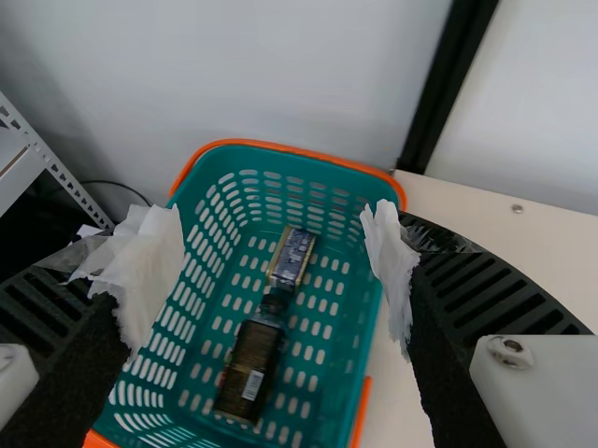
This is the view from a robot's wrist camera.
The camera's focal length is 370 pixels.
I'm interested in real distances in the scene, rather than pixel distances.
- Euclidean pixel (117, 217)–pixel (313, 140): 90.0 centimetres
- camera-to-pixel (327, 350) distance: 52.6 centimetres
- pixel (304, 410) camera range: 48.9 centimetres
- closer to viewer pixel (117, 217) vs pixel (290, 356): Pixel (290, 356)
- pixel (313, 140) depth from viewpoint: 61.1 centimetres
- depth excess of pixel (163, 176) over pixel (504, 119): 41.6 centimetres
